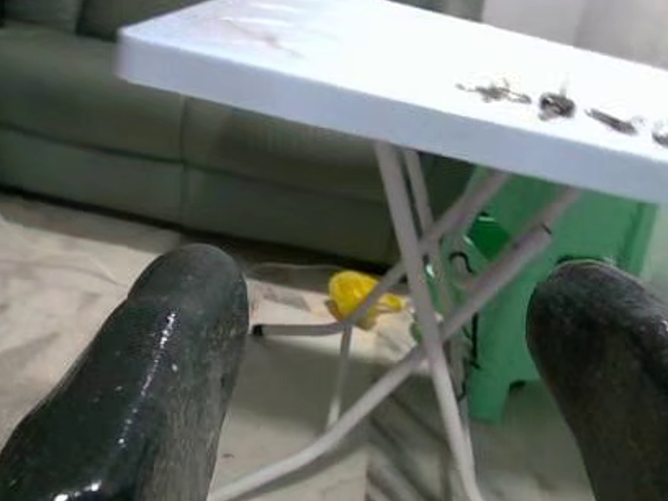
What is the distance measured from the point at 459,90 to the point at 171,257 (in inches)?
23.42

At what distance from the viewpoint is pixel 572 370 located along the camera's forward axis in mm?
91

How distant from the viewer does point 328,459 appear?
1.137 metres

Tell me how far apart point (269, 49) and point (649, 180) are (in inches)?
14.60

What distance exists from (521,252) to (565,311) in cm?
79.1

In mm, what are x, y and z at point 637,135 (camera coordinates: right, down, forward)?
(295, -112, 640)

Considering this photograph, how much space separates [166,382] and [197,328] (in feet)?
0.035

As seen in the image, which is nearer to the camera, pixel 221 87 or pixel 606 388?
pixel 606 388

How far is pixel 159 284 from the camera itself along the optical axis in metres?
0.084

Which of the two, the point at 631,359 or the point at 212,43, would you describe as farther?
the point at 212,43

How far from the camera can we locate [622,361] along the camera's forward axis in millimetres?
78

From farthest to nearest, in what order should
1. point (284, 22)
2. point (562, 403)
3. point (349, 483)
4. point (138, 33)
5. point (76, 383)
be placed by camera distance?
1. point (349, 483)
2. point (284, 22)
3. point (138, 33)
4. point (562, 403)
5. point (76, 383)

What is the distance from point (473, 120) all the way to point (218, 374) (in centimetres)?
53.0

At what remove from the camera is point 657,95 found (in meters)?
0.863

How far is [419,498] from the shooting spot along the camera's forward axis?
1.105 metres

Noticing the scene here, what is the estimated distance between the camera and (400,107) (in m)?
0.582

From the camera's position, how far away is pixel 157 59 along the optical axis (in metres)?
0.590

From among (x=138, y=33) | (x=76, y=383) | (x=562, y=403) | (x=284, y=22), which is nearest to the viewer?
(x=76, y=383)

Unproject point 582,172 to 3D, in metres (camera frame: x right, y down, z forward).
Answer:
(0.220, -0.069, 0.587)

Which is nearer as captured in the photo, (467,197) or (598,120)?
(598,120)

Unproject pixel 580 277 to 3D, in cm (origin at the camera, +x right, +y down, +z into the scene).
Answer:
(3.5, 0.4, 9.5)

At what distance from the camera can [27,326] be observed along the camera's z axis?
4.146 ft

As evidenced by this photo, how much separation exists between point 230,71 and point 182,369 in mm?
549
